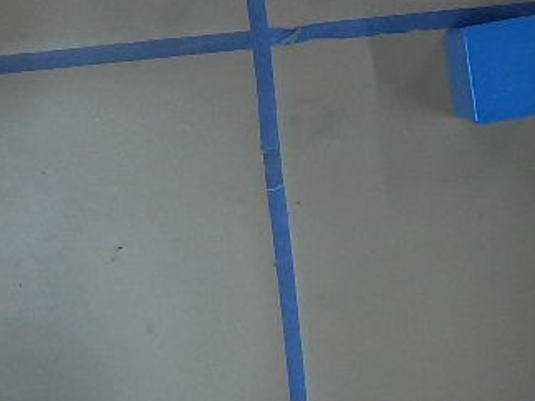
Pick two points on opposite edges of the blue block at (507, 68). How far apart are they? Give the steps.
Actual size ~ 4.8 cm
Opposite edges: (500, 22), (515, 117)
Size in the image = sqrt((515 - 500)**2 + (117 - 22)**2) = 96 px
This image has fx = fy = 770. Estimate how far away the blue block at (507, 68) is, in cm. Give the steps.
Depth = focal length * actual size / size in the image = 770 * 4.8 / 96 = 38.5 cm
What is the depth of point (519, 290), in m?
0.464
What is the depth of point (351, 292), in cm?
45.8
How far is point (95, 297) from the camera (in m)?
0.451
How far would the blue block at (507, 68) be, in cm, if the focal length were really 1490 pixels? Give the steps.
Depth = focal length * actual size / size in the image = 1490 * 4.8 / 96 = 74.5 cm
